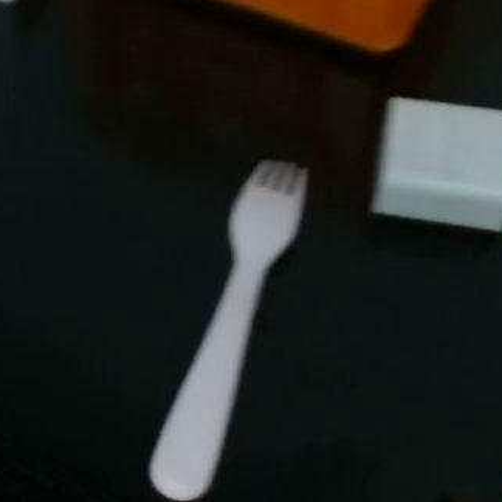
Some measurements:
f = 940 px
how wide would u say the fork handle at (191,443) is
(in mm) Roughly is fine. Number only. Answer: 19
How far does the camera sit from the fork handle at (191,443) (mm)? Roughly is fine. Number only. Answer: 347
